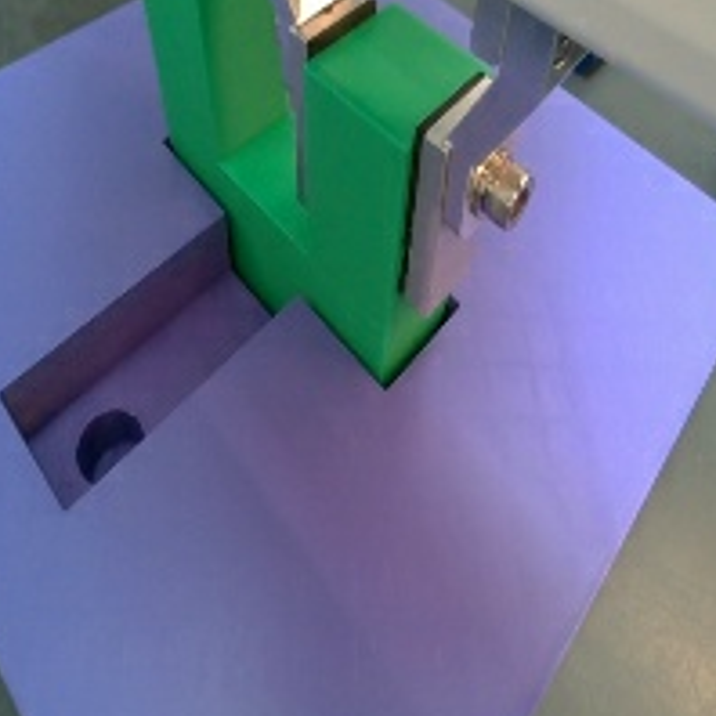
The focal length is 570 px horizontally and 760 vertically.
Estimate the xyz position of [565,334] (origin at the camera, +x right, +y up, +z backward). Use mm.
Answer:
(61, 5, -168)

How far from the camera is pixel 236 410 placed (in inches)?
5.82

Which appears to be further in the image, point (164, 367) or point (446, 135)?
point (164, 367)

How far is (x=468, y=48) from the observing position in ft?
0.755

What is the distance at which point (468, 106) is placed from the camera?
0.114m

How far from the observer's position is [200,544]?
13.1 centimetres

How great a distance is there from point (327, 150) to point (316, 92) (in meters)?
0.010

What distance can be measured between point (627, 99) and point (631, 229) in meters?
0.160

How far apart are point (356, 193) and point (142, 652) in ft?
0.290

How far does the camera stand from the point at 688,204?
19.9 cm

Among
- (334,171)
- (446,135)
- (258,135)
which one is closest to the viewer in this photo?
(446,135)

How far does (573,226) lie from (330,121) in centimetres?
10.1

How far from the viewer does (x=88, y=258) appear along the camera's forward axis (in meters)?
0.165

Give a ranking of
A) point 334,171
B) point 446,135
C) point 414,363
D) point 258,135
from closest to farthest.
point 446,135, point 334,171, point 414,363, point 258,135

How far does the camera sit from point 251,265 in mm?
187

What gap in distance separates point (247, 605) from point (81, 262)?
0.093m

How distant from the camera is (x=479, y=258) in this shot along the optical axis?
0.179m

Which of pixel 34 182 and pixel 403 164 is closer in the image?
pixel 403 164

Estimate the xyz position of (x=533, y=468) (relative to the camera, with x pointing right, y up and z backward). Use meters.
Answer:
(0.045, -0.021, -0.148)

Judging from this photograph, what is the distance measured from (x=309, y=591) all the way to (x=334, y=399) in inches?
1.54

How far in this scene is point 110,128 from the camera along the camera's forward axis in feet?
0.626

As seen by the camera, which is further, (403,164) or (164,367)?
(164,367)

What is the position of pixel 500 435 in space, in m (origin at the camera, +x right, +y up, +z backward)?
(0.038, -0.015, -0.151)
